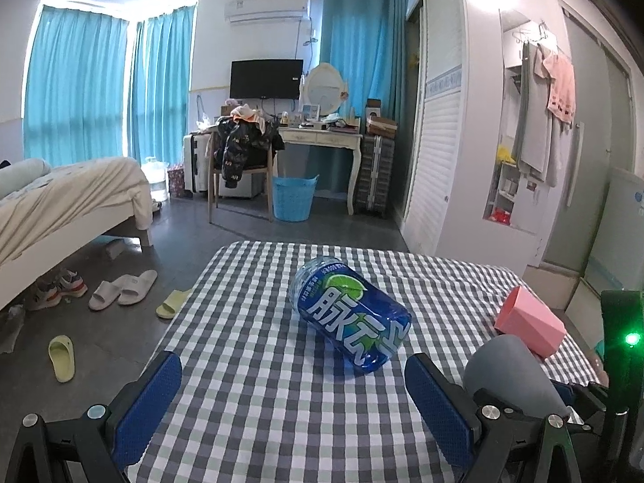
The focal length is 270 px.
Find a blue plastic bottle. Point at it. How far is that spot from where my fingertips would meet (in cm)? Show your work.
Where the fingertips would meet: at (291, 348), depth: about 13.1 cm
Blue plastic bottle: at (367, 326), depth: about 20.5 cm
Forward = object depth - fingertip depth = 20.5 - 13.1 = 7.4 cm
Right of the fingertips: about 5.9 cm
Down from the fingertips: about 0.3 cm
Distance = sqrt(forward^2 + right^2 + down^2) = sqrt(7.4^2 + 5.9^2 + 0.3^2) = 9.5 cm
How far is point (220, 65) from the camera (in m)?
2.197
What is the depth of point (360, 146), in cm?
205.9
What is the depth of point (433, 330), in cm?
28.8
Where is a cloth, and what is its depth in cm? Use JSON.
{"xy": [274, 438], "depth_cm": 17.6}
